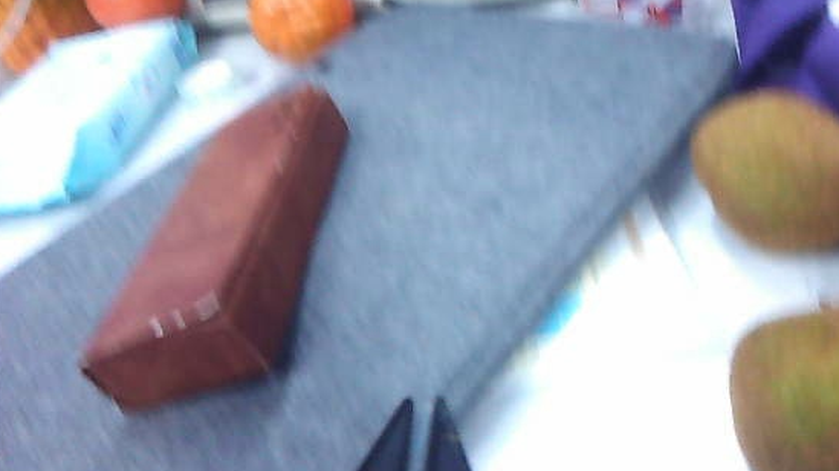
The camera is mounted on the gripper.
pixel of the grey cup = not visible
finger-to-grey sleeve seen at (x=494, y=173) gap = 0.211 metres
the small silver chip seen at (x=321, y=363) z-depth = no small silver chip in view
